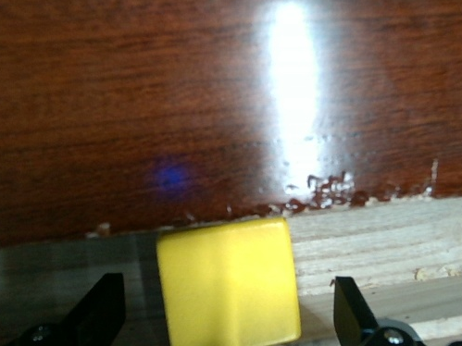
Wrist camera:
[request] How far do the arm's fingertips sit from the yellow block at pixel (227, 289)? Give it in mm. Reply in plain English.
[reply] The yellow block at pixel (227, 289) is located 34 millimetres from the end effector's fingertips.
